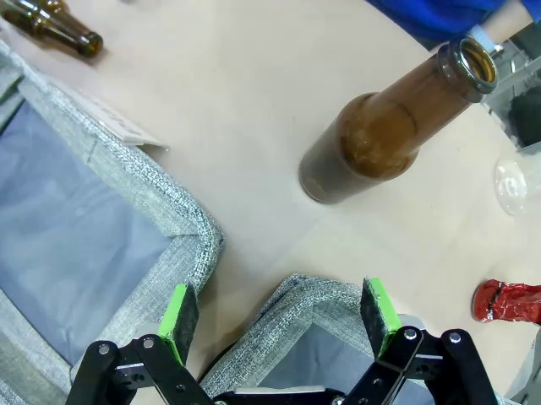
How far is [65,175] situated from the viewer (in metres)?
0.232

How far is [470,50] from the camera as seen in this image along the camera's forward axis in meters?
0.090

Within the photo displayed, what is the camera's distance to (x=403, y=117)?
0.429ft

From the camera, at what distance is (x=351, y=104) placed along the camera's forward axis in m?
0.170

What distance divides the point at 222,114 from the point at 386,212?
0.180 metres

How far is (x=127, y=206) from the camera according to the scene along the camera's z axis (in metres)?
0.237

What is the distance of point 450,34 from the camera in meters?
0.320

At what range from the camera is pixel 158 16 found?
0.274 m

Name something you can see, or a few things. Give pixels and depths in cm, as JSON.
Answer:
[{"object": "creased red can", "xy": [507, 302], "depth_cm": 24.2}]

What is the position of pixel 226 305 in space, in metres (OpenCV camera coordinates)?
(-0.037, 0.082, 0.248)

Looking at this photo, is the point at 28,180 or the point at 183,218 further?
the point at 28,180

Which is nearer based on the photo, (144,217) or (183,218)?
(183,218)

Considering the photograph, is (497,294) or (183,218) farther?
(497,294)

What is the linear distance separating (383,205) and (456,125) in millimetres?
151

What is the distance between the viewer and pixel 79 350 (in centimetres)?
21.4

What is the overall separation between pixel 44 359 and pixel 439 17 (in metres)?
0.587

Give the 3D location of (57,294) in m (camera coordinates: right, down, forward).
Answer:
(-0.189, 0.076, 0.219)

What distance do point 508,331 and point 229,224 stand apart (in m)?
0.372
